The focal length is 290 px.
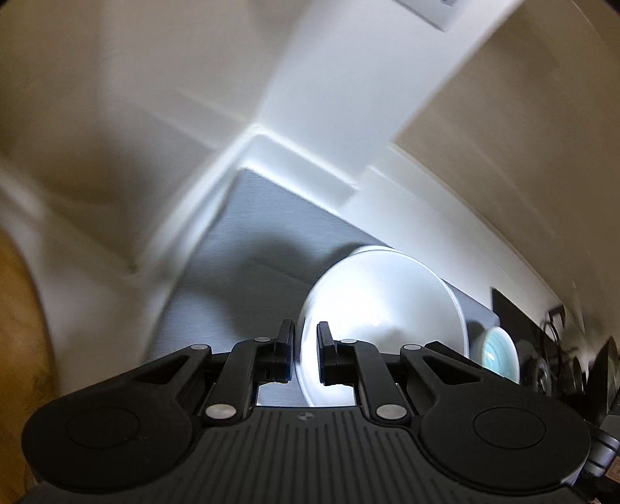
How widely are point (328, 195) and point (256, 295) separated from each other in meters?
0.16

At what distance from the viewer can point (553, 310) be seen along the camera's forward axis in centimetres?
56.8

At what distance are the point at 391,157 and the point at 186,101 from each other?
0.37 meters

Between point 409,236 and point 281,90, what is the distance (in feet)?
0.91

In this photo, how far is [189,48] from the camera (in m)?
0.11

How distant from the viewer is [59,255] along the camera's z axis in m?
0.20

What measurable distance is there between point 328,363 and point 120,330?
7.58 inches

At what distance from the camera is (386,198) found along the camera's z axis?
44.2 centimetres

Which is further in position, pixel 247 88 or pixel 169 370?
pixel 247 88

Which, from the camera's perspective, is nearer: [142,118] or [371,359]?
[371,359]

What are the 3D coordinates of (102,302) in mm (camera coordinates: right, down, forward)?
(-176, 36, 205)

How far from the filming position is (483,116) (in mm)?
335

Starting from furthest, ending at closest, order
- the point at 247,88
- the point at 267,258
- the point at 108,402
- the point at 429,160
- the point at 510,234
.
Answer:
the point at 510,234
the point at 429,160
the point at 267,258
the point at 247,88
the point at 108,402

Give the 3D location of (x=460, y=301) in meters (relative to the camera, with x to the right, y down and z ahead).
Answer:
(0.239, 0.063, 0.408)

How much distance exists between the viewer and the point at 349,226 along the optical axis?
360 millimetres

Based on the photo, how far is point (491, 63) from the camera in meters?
0.27

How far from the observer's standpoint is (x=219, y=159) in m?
0.28

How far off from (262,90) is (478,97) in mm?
301

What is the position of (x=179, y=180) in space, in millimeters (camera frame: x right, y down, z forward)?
(-107, -68, 223)

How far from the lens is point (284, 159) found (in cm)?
33.2

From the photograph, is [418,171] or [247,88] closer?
[247,88]

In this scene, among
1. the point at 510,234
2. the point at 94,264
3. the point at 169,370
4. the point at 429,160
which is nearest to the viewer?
the point at 169,370

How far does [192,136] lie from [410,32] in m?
0.21
